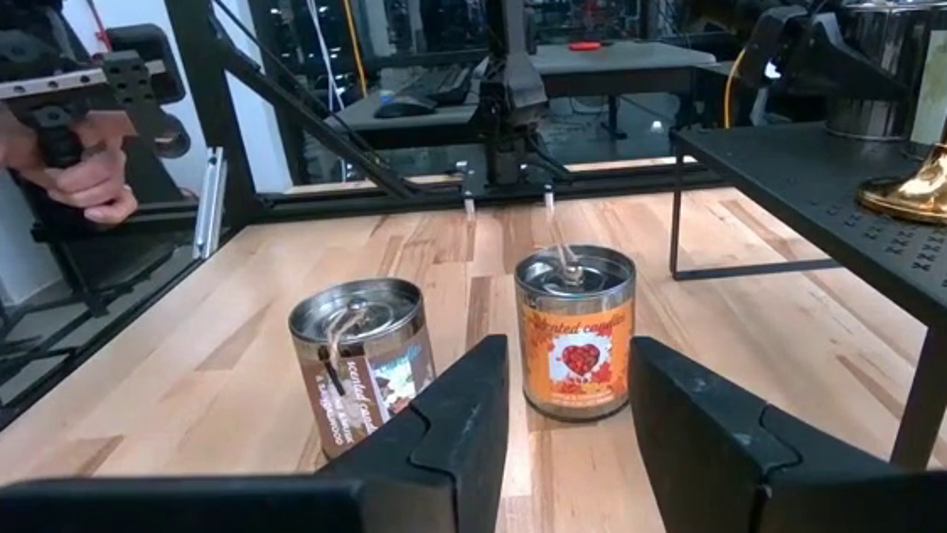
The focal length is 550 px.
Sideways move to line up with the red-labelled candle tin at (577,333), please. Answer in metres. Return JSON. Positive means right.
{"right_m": 0.024}
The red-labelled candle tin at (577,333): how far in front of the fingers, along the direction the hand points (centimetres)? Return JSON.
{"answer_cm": 19.4}
